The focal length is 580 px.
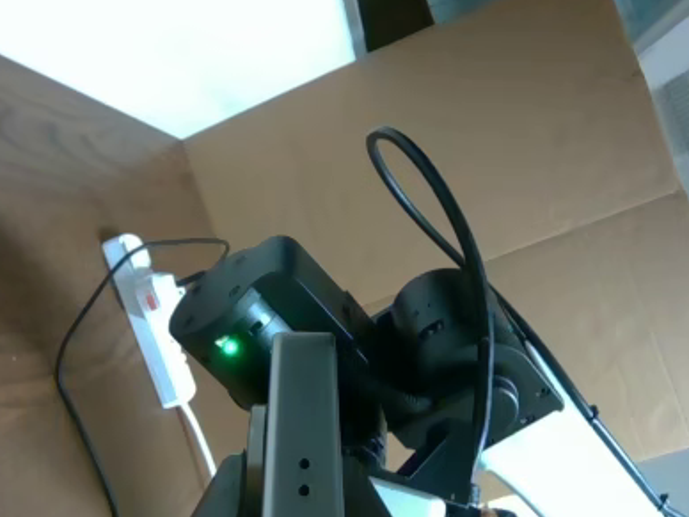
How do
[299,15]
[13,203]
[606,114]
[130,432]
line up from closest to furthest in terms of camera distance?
[13,203] → [130,432] → [299,15] → [606,114]

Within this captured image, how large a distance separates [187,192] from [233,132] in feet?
0.481

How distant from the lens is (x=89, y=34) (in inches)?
24.92

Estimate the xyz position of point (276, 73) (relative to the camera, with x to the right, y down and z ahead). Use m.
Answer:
(-0.115, -0.305, 0.964)

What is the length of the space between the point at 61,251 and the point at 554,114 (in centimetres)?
79.0

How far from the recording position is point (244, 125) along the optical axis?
3.483ft

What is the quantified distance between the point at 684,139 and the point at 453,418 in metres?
3.550

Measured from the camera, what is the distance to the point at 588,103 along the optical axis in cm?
97.5

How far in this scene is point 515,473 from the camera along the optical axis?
301 millimetres

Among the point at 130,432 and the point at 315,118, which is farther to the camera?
the point at 315,118

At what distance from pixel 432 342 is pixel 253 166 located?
84.8cm

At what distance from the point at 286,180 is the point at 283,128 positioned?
9.3 centimetres

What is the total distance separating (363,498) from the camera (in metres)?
0.076

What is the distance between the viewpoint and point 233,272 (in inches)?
10.52

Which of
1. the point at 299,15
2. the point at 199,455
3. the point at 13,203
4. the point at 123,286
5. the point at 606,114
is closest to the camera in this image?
the point at 13,203

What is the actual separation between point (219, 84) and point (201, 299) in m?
0.728

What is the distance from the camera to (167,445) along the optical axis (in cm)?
62.8

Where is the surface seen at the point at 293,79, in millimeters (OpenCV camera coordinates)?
(-90, -310, 1012)

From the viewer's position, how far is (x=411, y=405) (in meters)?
0.261

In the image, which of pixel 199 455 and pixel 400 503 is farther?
pixel 199 455

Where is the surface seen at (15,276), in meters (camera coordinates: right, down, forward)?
(-0.287, 0.015, 0.484)

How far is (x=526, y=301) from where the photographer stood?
1.003 m
